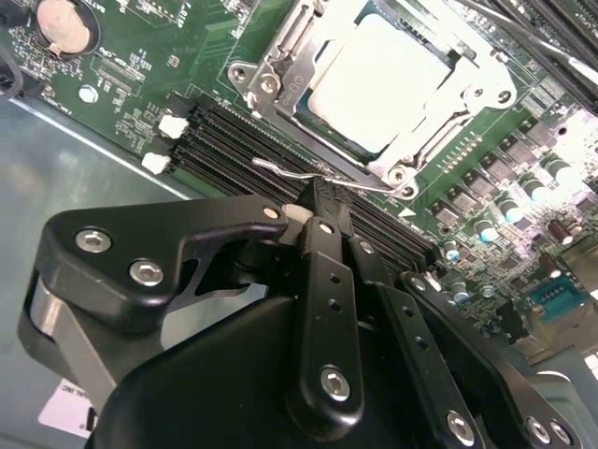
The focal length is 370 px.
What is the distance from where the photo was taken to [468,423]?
67 millimetres

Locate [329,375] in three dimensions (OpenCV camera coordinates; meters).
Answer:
(0.006, 0.026, 0.064)

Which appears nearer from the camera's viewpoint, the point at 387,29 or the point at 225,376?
the point at 225,376

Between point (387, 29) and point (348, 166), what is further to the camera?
point (348, 166)

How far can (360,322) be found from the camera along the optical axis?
3.73 inches

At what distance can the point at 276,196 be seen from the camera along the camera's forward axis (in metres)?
0.18

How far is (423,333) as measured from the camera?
8.8 cm

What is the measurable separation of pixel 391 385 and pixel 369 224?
0.12 metres

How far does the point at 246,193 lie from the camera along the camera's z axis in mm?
185

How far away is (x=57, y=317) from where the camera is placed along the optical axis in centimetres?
6.9

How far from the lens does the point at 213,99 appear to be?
16.1 cm

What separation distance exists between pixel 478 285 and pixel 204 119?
173mm

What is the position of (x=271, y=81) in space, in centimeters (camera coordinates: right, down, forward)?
(-1.0, -5.7, 14.9)

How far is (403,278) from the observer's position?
4.62 inches

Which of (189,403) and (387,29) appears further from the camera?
(387,29)

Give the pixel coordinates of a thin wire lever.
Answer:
(280, 169)

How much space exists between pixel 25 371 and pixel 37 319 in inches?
1.63

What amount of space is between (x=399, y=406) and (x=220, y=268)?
5.9 centimetres
